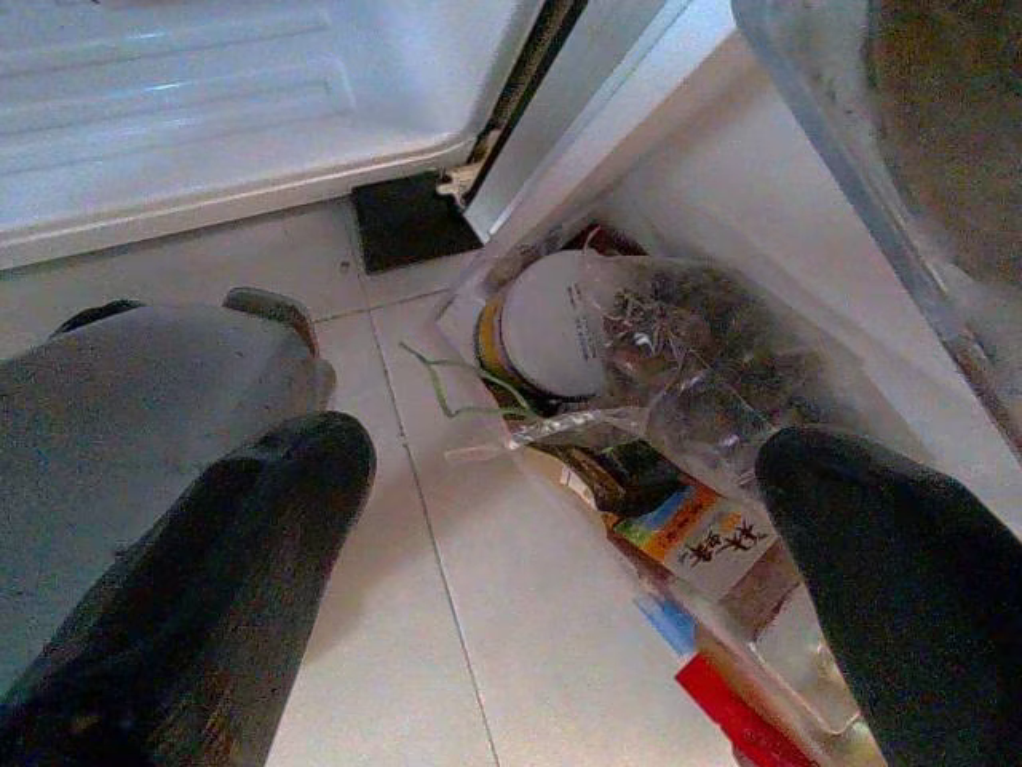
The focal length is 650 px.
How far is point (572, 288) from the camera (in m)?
0.35
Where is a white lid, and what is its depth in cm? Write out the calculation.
Pixel: (551, 336)
Edge pixels: (546, 258), (554, 394)
Size in the image = √((554 − 546)² + (394 − 258)²) = 136 px
Physical size ≈ 7.5 cm
Distance from the camera = focal length × physical size ÷ size in the image = 650 × 7.5 ÷ 136 = 35.8 cm
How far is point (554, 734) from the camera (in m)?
0.54
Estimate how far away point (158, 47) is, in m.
0.42
